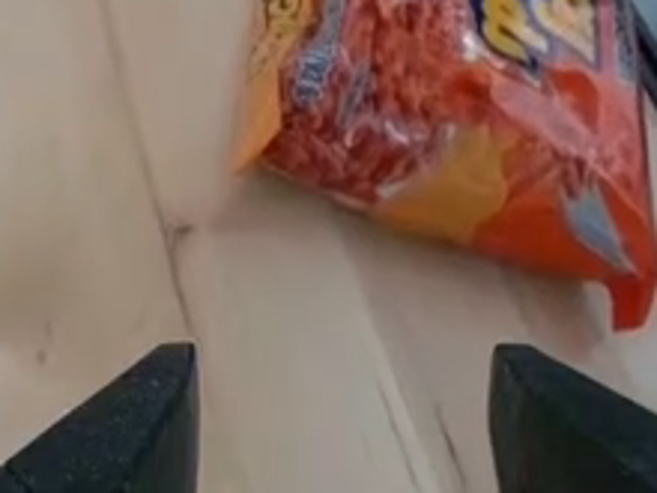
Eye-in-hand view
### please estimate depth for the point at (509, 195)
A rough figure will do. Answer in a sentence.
From the viewpoint of this photo, the point at (509, 195) is 23 centimeters away.

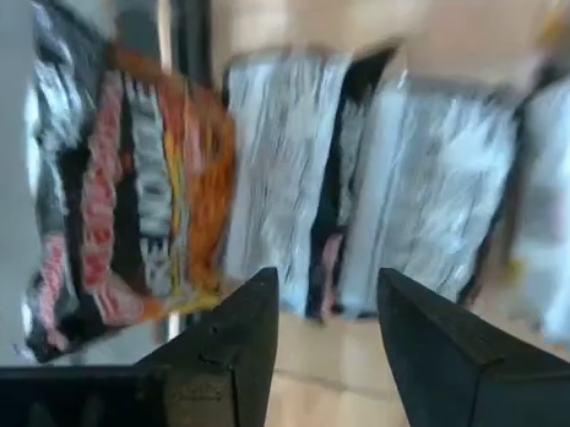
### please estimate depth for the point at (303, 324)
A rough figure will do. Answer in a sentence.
From the viewpoint of this photo, the point at (303, 324) is 27 centimeters away.

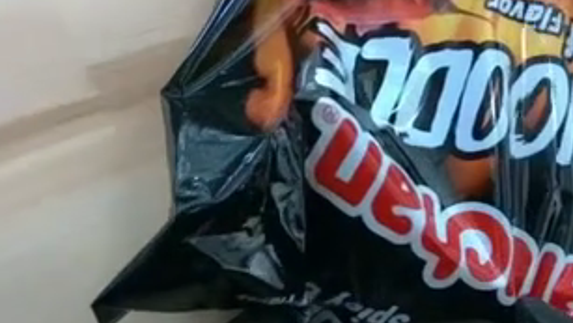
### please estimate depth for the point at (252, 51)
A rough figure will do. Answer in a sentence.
From the viewpoint of this photo, the point at (252, 51) is 10 centimeters away.

